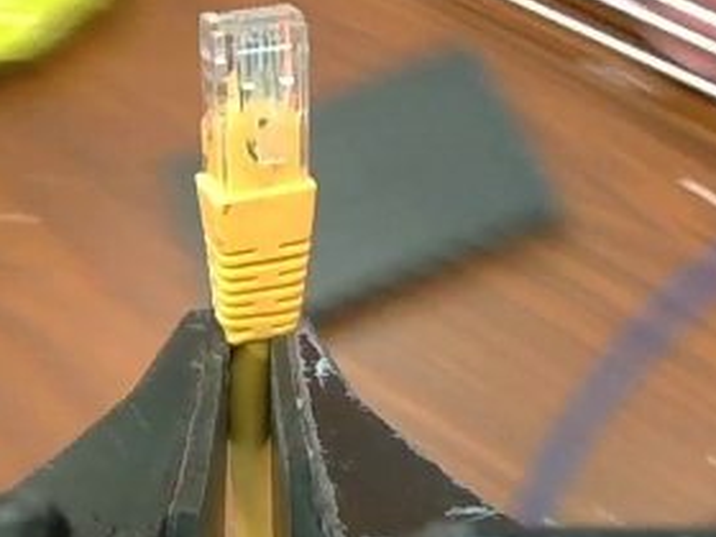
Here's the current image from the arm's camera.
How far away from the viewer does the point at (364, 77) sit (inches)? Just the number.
19.9
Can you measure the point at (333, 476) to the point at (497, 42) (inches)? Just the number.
17.3
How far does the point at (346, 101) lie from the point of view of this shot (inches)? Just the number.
18.6
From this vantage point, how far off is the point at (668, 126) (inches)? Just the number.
18.4
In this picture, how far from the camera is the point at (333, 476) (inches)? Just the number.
3.4
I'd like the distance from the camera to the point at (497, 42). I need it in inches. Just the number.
19.7
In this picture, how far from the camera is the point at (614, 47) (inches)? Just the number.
19.2
